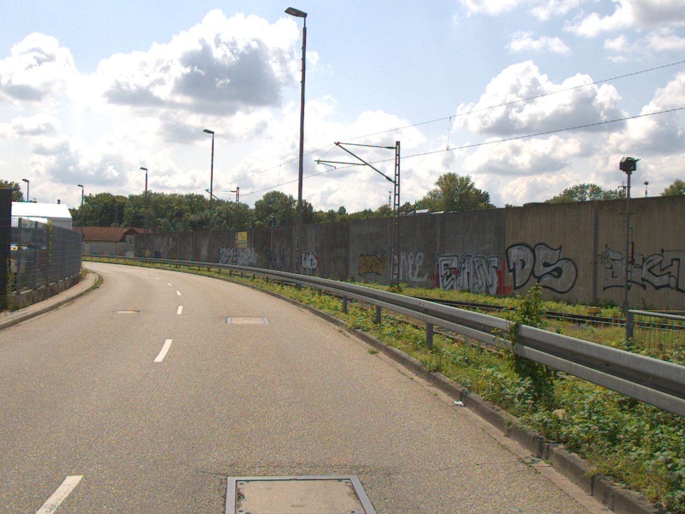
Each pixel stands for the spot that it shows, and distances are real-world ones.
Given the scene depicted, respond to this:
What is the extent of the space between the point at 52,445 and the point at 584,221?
28709mm

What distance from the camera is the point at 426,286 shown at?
4338cm

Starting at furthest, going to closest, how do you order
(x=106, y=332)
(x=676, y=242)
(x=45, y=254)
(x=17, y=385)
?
1. (x=676, y=242)
2. (x=45, y=254)
3. (x=106, y=332)
4. (x=17, y=385)

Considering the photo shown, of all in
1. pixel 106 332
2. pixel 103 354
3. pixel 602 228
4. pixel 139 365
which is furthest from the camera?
pixel 602 228

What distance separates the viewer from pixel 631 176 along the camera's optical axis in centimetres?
2636

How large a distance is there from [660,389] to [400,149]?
3689cm

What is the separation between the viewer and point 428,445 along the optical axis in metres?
6.47

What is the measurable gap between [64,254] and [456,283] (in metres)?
20.2

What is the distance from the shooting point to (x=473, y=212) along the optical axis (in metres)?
39.3

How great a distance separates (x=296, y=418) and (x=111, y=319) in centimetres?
1223

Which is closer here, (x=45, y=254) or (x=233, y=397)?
(x=233, y=397)

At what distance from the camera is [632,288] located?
2977 centimetres

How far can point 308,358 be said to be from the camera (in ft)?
39.0

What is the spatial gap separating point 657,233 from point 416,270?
17508mm

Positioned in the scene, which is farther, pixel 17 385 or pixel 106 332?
pixel 106 332

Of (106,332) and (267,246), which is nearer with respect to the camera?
(106,332)

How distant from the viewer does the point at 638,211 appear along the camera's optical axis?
29574 millimetres

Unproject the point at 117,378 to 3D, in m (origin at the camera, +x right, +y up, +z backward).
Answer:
(-2.85, -1.46, -9.78)

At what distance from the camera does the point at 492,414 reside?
7.52m

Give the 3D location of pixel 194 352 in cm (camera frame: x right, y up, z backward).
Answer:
(-237, -146, -1240)

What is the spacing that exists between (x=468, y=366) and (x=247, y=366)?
3.23 m

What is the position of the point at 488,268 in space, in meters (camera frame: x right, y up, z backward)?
(7.01, -0.51, -38.08)

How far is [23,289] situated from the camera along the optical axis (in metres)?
20.4
